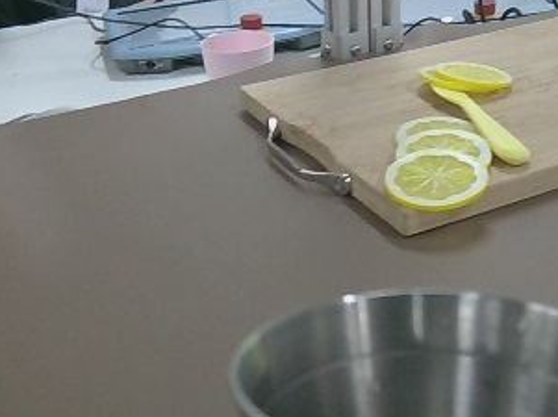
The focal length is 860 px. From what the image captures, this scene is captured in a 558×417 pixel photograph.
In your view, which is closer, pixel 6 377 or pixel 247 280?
pixel 6 377

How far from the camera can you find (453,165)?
0.492 metres

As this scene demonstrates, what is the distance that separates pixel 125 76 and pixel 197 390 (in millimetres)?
752

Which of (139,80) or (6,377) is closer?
(6,377)

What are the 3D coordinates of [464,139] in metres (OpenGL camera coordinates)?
(0.114, 0.042, -0.522)

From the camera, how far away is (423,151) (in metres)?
0.506

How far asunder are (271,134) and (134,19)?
2.166 feet

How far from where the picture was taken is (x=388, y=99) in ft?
2.020

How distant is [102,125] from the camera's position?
0.656 m

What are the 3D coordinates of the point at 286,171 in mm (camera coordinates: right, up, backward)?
(5, 24, -564)

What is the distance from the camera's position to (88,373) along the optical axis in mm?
398

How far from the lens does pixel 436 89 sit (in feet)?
1.955

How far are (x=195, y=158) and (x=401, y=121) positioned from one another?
0.466ft

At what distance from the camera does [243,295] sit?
441 mm

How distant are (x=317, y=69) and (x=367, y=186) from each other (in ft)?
0.805

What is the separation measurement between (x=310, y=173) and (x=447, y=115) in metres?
0.112

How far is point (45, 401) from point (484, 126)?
0.306 metres

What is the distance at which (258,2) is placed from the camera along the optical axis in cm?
122.4

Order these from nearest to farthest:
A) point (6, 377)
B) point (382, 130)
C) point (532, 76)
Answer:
point (6, 377) < point (382, 130) < point (532, 76)

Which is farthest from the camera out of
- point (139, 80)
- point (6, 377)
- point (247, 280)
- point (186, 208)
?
point (139, 80)

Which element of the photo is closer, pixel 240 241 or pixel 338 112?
pixel 240 241

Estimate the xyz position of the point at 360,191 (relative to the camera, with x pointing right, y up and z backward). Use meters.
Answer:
(0.049, 0.010, -0.511)

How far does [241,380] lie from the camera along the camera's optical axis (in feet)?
0.705
